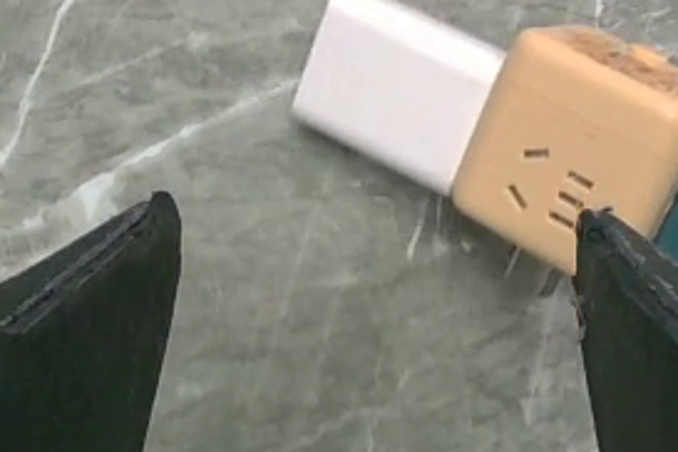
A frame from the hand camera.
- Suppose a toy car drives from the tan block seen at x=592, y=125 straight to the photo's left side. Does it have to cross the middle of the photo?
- Yes.
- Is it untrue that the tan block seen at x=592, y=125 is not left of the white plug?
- No.
